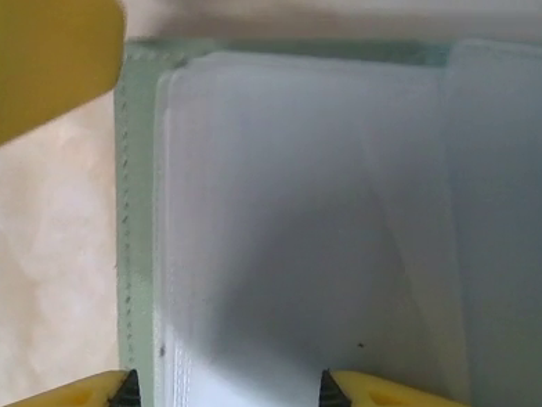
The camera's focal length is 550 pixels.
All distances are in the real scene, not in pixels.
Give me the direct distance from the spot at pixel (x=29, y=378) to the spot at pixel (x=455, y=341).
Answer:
4.5 in
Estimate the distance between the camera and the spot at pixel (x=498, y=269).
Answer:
3.6 in
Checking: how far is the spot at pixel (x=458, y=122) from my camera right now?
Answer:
3.5 in
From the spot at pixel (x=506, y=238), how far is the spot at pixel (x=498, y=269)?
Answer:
0.2 in
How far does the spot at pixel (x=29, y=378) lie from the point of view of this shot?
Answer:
5.8 in
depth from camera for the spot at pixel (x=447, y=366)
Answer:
3.8 in
